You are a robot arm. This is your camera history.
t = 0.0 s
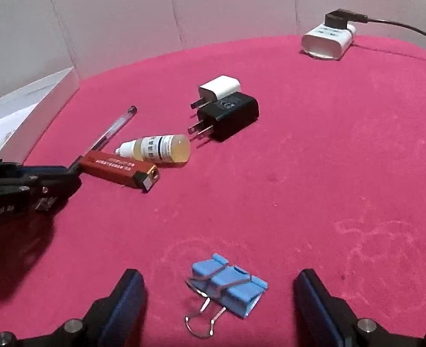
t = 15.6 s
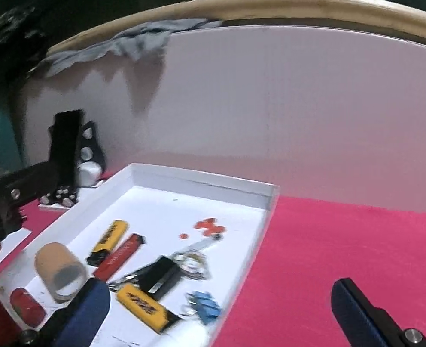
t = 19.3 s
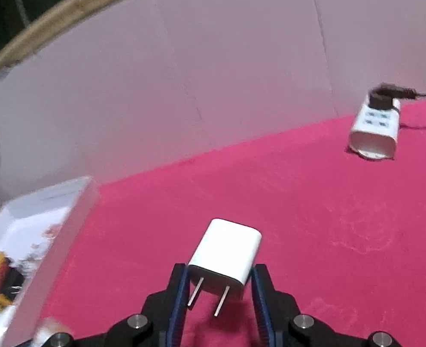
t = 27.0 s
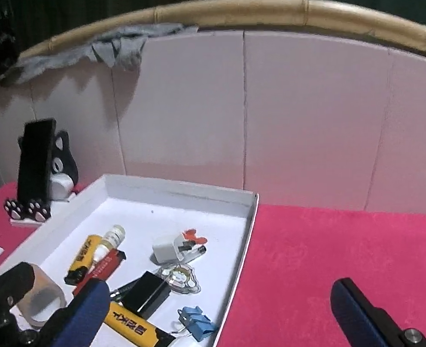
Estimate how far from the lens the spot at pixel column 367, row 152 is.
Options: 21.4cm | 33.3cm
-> 33.3cm
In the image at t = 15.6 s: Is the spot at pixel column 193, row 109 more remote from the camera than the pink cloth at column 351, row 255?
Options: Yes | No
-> Yes
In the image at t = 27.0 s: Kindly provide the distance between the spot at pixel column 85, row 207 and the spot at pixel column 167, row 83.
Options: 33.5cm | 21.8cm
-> 21.8cm
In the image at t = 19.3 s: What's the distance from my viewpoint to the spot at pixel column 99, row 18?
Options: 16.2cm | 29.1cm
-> 29.1cm
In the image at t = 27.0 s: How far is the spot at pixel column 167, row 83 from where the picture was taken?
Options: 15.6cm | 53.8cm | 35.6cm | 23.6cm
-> 35.6cm
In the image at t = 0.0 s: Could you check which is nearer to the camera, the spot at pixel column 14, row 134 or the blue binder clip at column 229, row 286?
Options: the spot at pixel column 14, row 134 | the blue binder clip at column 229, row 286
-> the blue binder clip at column 229, row 286
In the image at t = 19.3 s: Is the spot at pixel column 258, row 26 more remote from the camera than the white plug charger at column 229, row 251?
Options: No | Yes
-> Yes
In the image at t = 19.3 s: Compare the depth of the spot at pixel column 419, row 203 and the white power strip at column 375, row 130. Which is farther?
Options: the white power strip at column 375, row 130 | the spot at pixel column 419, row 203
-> the white power strip at column 375, row 130
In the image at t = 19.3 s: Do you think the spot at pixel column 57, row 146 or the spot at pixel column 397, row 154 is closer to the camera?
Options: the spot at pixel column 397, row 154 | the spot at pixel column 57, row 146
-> the spot at pixel column 397, row 154
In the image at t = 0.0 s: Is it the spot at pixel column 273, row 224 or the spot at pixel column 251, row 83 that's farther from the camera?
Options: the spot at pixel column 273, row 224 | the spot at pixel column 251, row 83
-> the spot at pixel column 251, row 83
